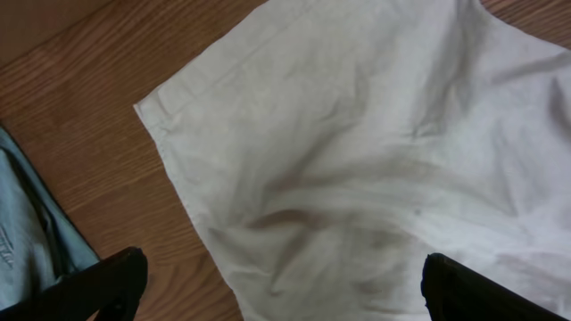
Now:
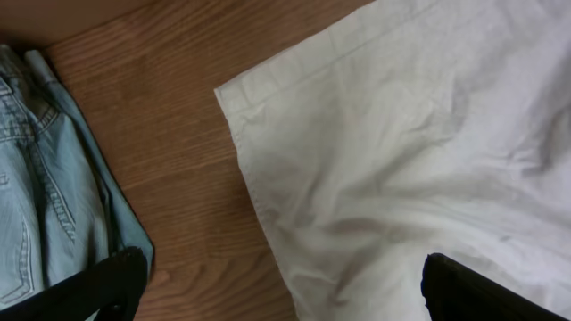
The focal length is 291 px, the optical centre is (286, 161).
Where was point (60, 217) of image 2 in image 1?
[0, 248]
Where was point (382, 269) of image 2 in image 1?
[312, 256]
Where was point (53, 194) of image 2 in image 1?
out of view
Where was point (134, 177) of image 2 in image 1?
[75, 199]
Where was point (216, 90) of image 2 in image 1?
[135, 106]
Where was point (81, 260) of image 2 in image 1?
[21, 288]
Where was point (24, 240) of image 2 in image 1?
out of view
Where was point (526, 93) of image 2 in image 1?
[420, 69]
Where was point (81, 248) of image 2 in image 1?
[20, 276]
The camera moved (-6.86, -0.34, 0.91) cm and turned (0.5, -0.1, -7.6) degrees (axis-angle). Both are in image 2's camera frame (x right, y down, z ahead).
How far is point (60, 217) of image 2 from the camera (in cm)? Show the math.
In image 1: (0, 248)
Lens distortion: small
Without the rotation = (0, 248) rotated by (-0.5, 0.1, 7.6) degrees = (-9, 212)
Shift in x = -9 - 60 = -69 px
Pixels from centre = -9 - 286 = -295 px
Depth = (focal length × move right - pixels from centre × move ahead) / shift = (291 × (-6.86) - (-295) × 0.91) / (-69) = (-1996.26 - (-268.45)) / (-69) = -1727.81 / (-69) = 25.0 cm
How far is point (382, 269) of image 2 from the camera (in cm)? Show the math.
In image 1: (312, 256)
Lens distortion: small
Without the rotation = (312, 256) rotated by (-0.5, 0.1, 7.6) degrees = (300, 261)
Shift in x = 300 - 382 = -82 px
Pixels from centre = 300 - 286 = 14 px
Depth = (focal length × move right - pixels from centre × move ahead) / shift = (291 × (-6.86) - 14 × 0.91) / (-82) = (-1996.26 - 12.74) / (-82) = -2009 / (-82) = 24.5 cm
